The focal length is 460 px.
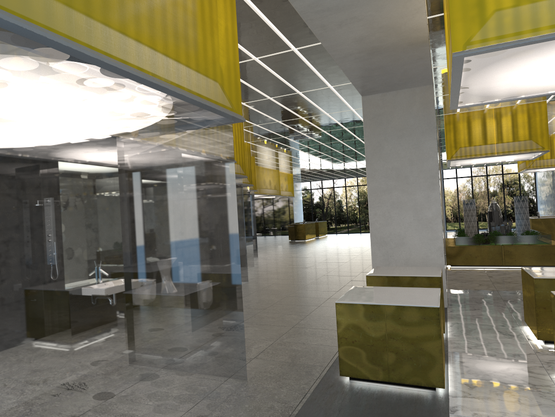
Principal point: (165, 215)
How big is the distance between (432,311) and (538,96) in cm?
440

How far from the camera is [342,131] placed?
20.2 m

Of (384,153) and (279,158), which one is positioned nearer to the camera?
(384,153)

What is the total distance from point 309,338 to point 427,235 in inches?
183

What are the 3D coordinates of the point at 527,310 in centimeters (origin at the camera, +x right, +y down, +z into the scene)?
(676, 177, 863)

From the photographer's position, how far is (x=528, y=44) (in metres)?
5.01

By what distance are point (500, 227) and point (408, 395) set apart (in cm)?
1685

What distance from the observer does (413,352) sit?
20.0 feet

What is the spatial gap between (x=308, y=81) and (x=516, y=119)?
389 inches

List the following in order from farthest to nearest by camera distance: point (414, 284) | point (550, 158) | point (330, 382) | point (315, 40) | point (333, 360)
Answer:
point (550, 158)
point (315, 40)
point (414, 284)
point (333, 360)
point (330, 382)

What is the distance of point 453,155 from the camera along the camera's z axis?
1763cm

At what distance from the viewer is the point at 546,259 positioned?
1653cm

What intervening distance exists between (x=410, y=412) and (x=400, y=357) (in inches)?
33.1

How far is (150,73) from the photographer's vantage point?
480cm

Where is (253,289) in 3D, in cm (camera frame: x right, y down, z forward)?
(295, 245, 1541)

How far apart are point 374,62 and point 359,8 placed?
9.38 ft

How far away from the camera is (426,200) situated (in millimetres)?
11255

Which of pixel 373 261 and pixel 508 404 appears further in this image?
pixel 373 261

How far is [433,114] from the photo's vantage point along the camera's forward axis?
11.1 meters

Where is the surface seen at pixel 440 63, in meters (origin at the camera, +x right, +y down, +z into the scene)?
(6.72, -3.70, 11.26)

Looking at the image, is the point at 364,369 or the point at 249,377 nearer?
the point at 364,369

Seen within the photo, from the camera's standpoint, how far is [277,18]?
323 inches

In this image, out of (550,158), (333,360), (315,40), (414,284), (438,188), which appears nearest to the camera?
(333,360)
